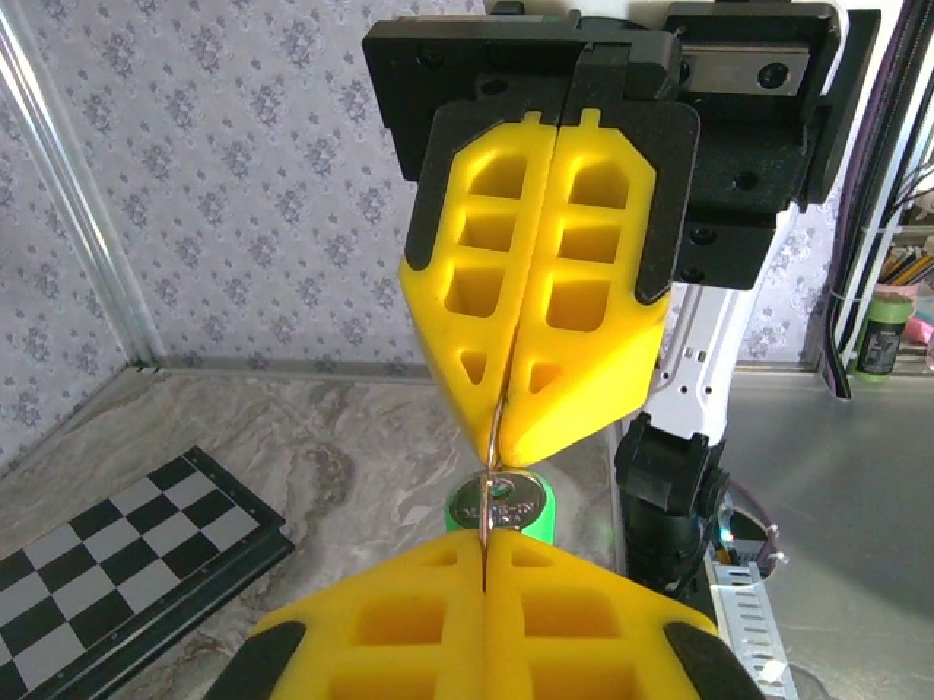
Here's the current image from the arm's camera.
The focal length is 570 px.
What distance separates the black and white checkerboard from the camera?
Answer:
48.9cm
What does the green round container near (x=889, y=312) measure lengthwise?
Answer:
11.5cm
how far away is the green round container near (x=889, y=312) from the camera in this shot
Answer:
69.0cm
